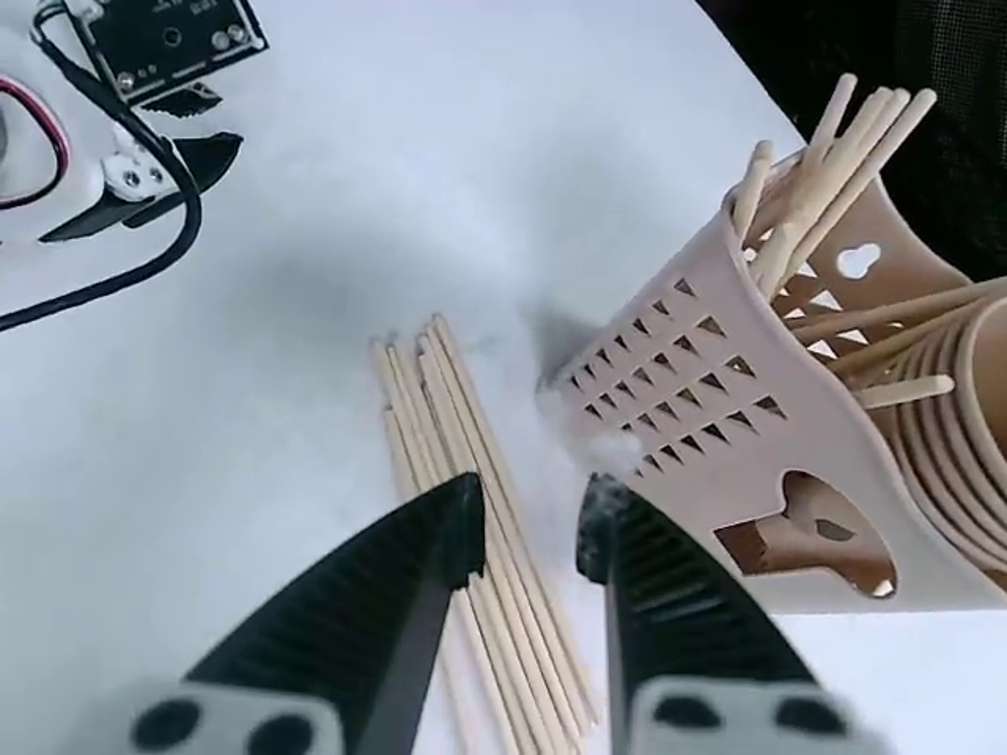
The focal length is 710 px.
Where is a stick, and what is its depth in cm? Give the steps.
Position in the image: (875, 397)
Endpoints: (859, 400), (954, 381)
Size in pixels = √((954 − 859)² + (400 − 381)²) = 97 px
True size ≈ 2.6 cm
Depth = focal length × true size / size in pixels = 710 × 2.6 / 97 = 19.0 cm
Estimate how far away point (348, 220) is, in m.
0.347
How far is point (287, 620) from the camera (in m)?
0.093
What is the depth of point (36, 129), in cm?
19.3
